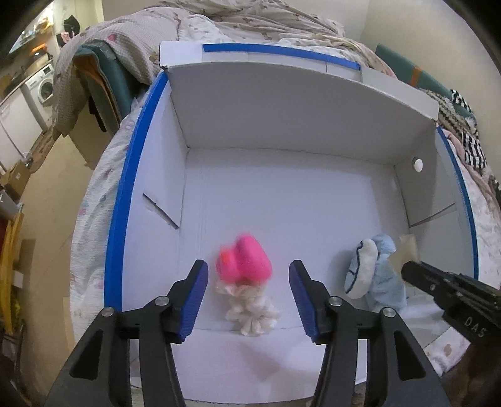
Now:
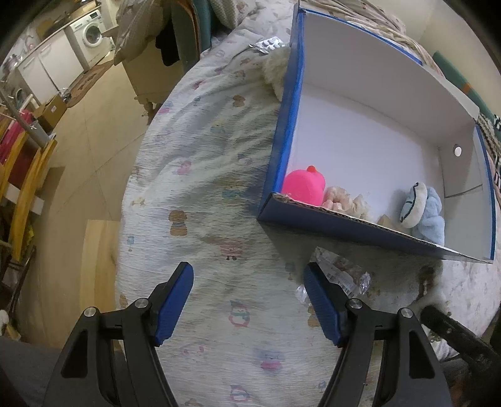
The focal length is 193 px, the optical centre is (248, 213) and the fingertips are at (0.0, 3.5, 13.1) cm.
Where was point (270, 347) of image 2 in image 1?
out of view
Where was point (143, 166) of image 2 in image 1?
[76, 275]
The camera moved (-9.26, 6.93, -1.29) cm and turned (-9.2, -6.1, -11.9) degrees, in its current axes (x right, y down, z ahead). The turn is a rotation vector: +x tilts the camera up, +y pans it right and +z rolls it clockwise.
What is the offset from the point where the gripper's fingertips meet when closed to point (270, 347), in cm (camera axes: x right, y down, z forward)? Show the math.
In image 1: out of view, so can't triangulate
Depth: about 15.4 cm
Right of the camera: about 2.1 cm
Down from the camera: about 13.0 cm
From the fingertips = (right, down, depth) - fingertips = (2.1, 13.0, 15.4) - (0.0, 3.5, 13.1) = (2.1, 9.5, 2.3) cm
Would closing now pinch that exact spot? no
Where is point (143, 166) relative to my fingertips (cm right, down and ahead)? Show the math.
In image 1: (76, 275)
Lens distortion: too large to triangulate
Depth: about 22.5 cm
Right of the camera: about -14.0 cm
Down from the camera: about -6.2 cm
From the fingertips = (right, down, depth) - fingertips = (-14.0, -6.2, 22.5) - (0.0, 3.5, 13.1) = (-14.0, -9.7, 9.4) cm
Would closing now pinch that exact spot? no
